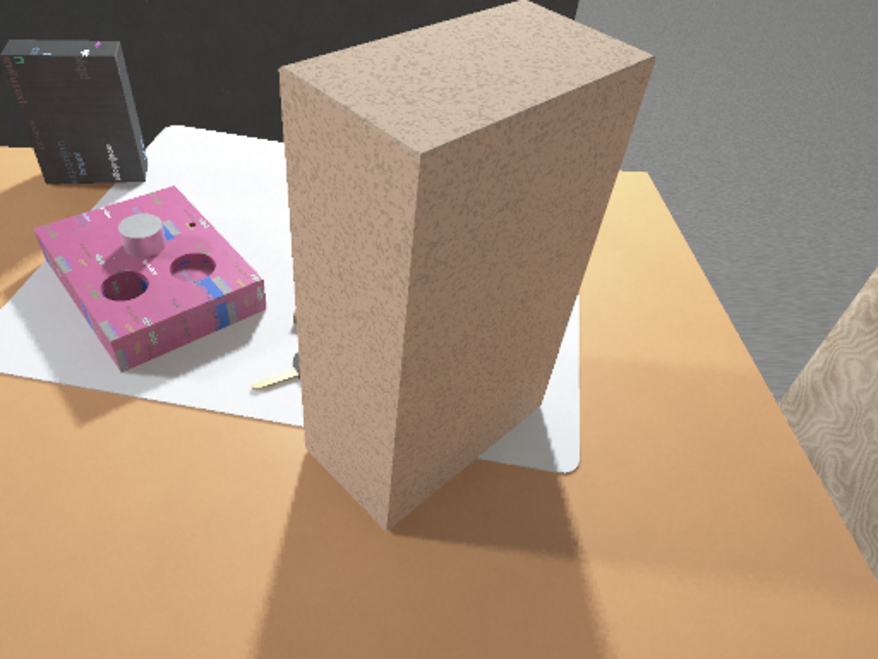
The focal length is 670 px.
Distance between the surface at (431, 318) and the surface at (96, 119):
34 centimetres
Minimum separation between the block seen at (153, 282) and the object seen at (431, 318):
10 centimetres
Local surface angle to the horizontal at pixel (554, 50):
0°
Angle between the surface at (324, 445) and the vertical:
0°
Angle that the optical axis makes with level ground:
45°
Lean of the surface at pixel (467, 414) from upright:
0°
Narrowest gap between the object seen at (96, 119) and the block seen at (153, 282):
5 centimetres
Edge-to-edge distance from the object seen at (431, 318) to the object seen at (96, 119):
26 centimetres
